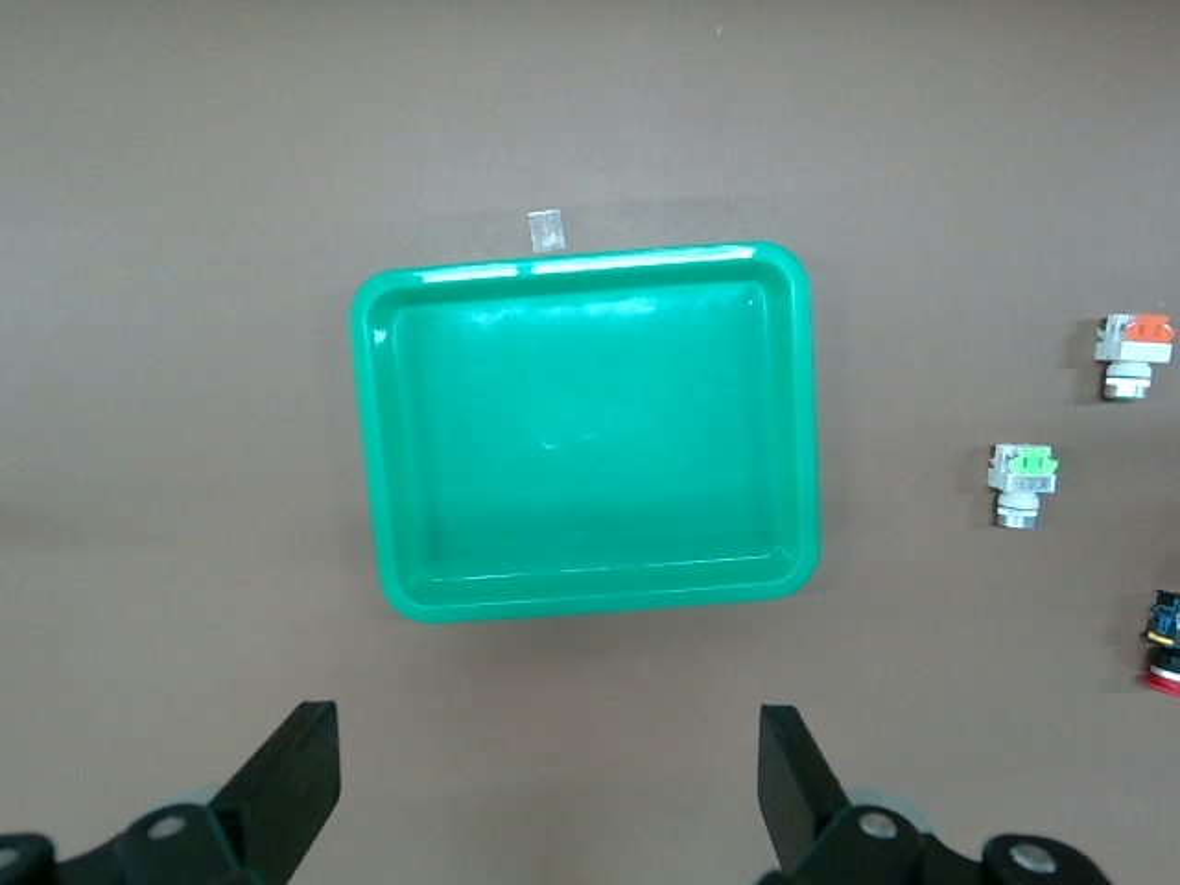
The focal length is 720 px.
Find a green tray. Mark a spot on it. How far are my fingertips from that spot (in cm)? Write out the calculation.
Where the fingertips would meet: at (550, 720), depth ≈ 16.4 cm
Green tray: at (587, 424), depth ≈ 55.0 cm
Ahead = object depth − fingertip depth = 55.0 − 16.4 = 38.6 cm
Right of the fingertips ≈ 0.4 cm
Down from the fingertips ≈ -8.2 cm
Distance = √(ahead² + right² + down²) = √(38.6² + 0.4² + (-8.2)²) = 39.5 cm
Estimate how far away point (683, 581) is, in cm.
54.7
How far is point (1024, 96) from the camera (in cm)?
51.7
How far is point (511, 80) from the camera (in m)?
0.517
